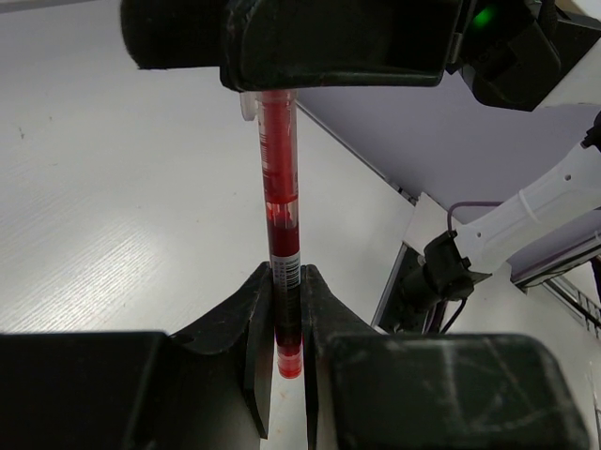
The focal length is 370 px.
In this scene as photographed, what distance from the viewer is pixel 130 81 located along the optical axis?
0.568m

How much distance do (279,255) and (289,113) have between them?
0.042m

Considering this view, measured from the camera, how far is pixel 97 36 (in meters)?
0.584

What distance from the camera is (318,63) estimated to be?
0.079m

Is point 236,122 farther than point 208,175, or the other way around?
point 236,122

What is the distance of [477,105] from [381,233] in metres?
0.301

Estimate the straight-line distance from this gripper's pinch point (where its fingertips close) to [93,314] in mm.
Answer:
311

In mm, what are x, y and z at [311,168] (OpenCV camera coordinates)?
(15, -115, 681)

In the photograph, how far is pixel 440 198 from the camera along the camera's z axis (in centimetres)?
81.8

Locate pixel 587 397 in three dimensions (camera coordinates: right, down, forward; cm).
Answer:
(56.2, 33.2, 72.0)

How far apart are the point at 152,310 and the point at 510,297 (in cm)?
71.3

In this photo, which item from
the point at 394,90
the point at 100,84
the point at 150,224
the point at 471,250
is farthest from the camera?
the point at 394,90

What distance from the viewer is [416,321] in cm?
59.1

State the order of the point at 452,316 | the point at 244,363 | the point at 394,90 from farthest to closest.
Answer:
the point at 394,90 → the point at 452,316 → the point at 244,363

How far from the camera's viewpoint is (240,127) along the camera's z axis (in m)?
0.643

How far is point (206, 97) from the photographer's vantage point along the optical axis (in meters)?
0.638

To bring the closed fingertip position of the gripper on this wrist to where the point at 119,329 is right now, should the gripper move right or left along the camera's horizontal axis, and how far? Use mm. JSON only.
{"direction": "left", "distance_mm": 183}

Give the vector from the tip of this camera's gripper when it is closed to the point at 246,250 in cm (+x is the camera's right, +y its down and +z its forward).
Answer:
(-7.3, 1.2, 35.9)

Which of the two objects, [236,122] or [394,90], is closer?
[236,122]

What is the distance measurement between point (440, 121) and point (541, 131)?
0.578 ft

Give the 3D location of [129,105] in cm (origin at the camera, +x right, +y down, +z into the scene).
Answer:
(-25.9, -18.6, 54.2)

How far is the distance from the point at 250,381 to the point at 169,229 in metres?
0.421

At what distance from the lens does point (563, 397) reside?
30mm

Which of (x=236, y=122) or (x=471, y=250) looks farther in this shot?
(x=236, y=122)

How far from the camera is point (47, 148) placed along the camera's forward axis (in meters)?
0.440

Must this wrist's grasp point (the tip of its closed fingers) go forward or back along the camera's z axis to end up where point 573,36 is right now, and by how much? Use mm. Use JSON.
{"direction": "forward", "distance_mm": 56}

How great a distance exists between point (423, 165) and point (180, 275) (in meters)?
0.572
